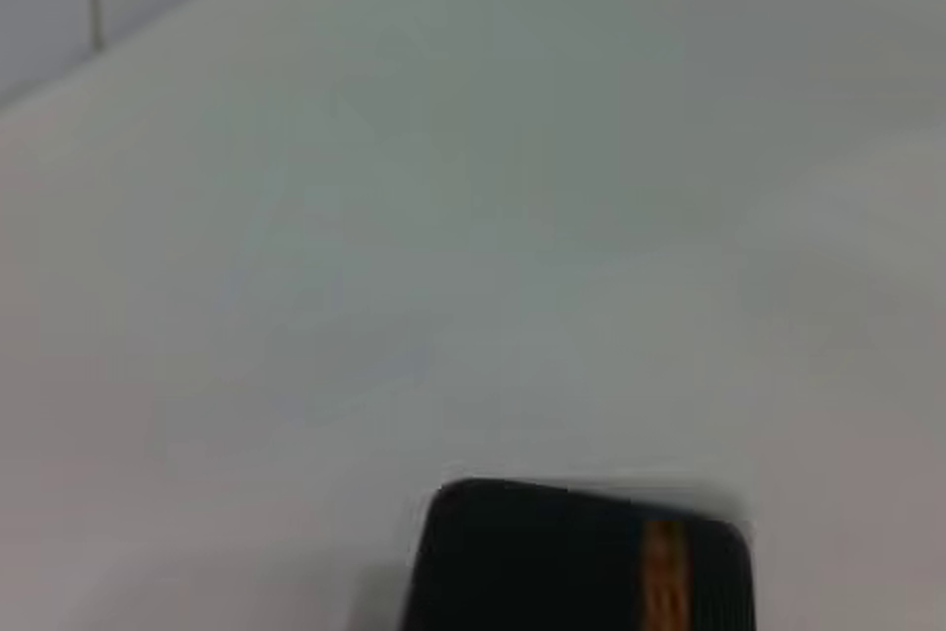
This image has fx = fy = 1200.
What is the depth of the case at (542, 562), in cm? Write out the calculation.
Actual size ~ 6.9 cm
Endpoints: (414, 562), (751, 562)
Size in pixels = 751 - 414 = 337 px
Distance from the camera = focal length * actual size / size in pixels = 1200 * 6.9 / 337 = 24.6 cm
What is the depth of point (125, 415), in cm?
26.9
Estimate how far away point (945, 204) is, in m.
0.377
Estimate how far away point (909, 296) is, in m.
0.336
